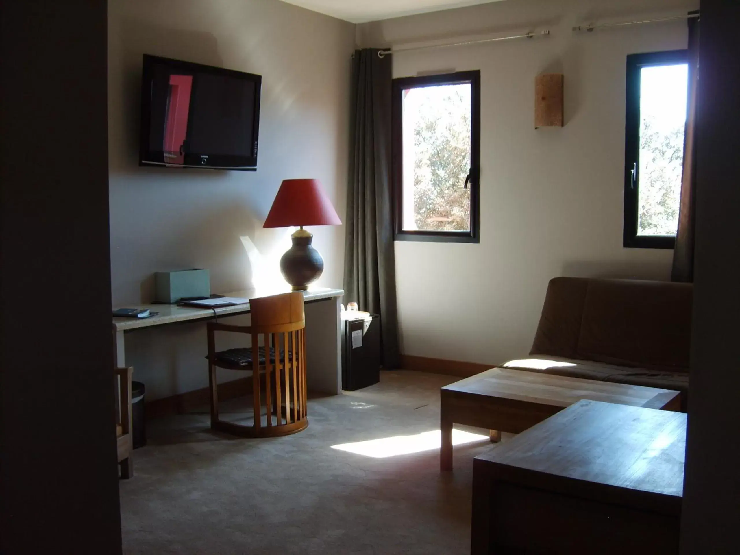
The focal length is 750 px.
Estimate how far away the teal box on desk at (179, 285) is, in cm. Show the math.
Edge pixels: (154, 288), (210, 284)
Actual size ≈ 30.7 cm
Size in pixels = √((210 − 154)² + (288 − 284)²) = 56 px
Depth = focal length × actual size / size in pixels = 750 × 30.7 / 56 = 411.2 cm
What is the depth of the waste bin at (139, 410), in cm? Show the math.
Edge pixels: (137, 381), (139, 447)
Actual size ≈ 33.0 cm
Size in pixels = √((139 − 137)² + (447 − 381)²) = 66 px
Depth = focal length × actual size / size in pixels = 750 × 33.0 / 66 = 375.0 cm
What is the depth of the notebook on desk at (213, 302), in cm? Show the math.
Edge pixels: (178, 305), (248, 299)
Actual size ≈ 37.5 cm
Size in pixels = √((248 − 178)² + (305 − 299)²) = 70 px
Depth = focal length × actual size / size in pixels = 750 × 37.5 / 70 = 401.8 cm
